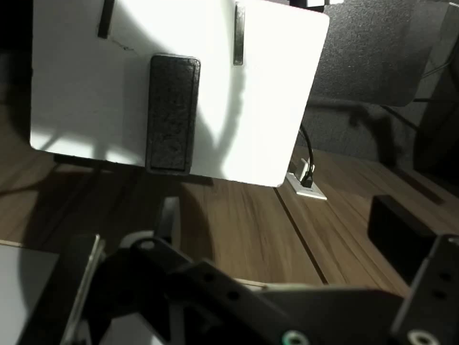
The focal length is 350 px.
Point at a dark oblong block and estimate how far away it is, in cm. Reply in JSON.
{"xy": [172, 115], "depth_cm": 37.9}
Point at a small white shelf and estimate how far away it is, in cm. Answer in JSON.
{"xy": [89, 96], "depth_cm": 38.4}
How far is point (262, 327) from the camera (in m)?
0.071
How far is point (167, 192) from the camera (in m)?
0.707
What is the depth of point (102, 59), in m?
0.372
